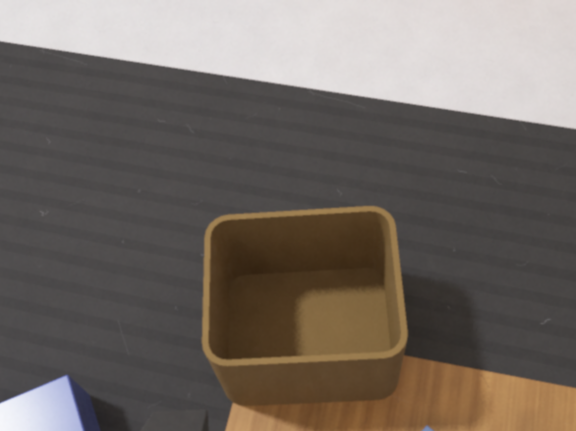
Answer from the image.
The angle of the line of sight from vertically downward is 30 deg.
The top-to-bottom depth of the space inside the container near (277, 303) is 79 mm.
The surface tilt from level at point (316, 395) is 90 deg.
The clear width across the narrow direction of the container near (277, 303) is 87 mm.
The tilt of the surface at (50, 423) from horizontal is 0 deg.
